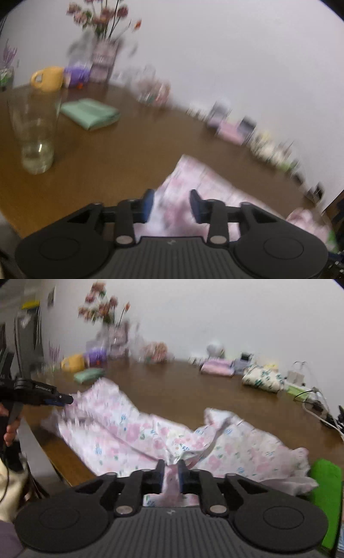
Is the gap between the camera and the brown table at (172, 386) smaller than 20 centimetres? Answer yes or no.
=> No.
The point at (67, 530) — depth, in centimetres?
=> The point at (67, 530) sits about 3.7 centimetres away.
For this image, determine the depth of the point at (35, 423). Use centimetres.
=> That's 30.0 centimetres.
